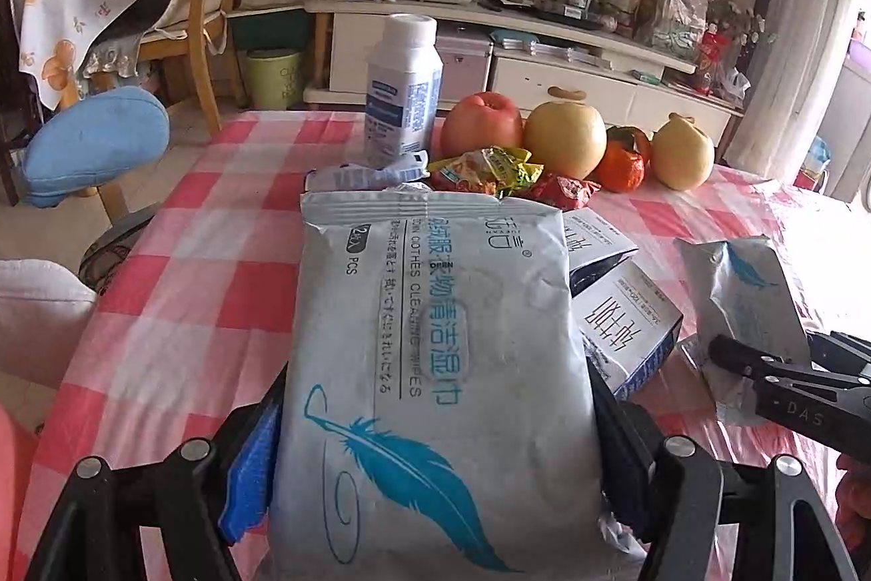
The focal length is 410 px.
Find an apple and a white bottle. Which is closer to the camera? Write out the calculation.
Apple: pixel (482, 119), depth ≈ 33.2 cm
White bottle: pixel (405, 65), depth ≈ 28.2 cm
Comparison: 28.2 < 33.2
Answer: white bottle
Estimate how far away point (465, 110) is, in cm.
33.8
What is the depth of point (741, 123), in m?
1.43
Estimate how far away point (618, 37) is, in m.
1.29
